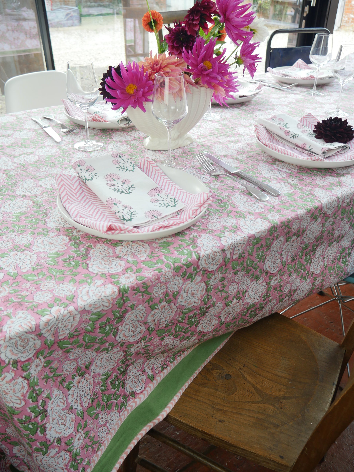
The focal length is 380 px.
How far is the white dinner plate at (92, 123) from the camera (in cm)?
118.6
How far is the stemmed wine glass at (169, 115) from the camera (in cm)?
82.9
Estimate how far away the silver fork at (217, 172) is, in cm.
92.3
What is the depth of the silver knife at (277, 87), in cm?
161.1
